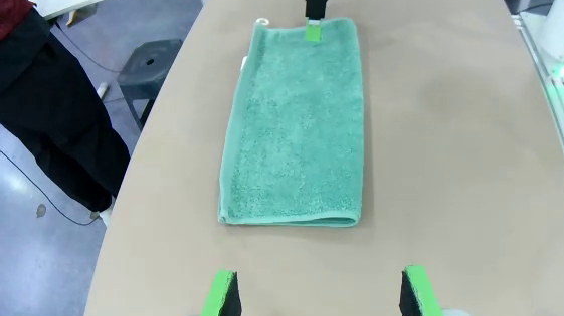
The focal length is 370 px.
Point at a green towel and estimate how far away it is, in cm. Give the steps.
Position in the image: (294, 149)
Opposite edges: (229, 120), (363, 123)
Apparent span = √((363 - 229)² + (123 - 120)²) = 134 px
Physical span ≈ 17.3 cm
Distance = focal length · physical span / apparent span = 370 · 17.3 / 134 = 47.8 cm
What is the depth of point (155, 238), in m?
0.41
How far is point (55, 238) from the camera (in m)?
1.44
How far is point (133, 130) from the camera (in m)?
1.72
